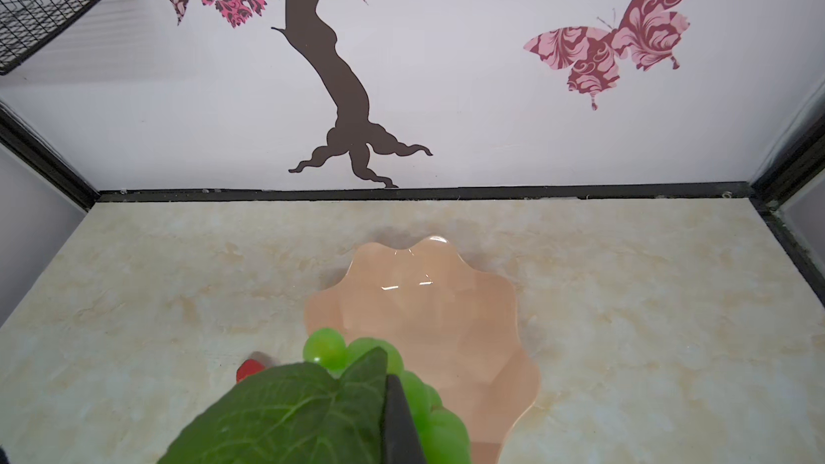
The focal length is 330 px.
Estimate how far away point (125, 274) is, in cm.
56.4
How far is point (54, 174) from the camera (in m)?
0.626
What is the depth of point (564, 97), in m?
0.462
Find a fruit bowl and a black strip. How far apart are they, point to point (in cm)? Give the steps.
Fruit bowl: pixel (414, 298), depth ≈ 44.6 cm
Black strip: pixel (719, 188), depth ≈ 51.5 cm
Offset in the image plane ≈ 49.9 cm
Depth offset = 51.5 - 44.6 = 6.9 cm
Total distance = √(offset in the image plane² + depth offset²) = √(49.9² + 6.9²) = 50.4 cm
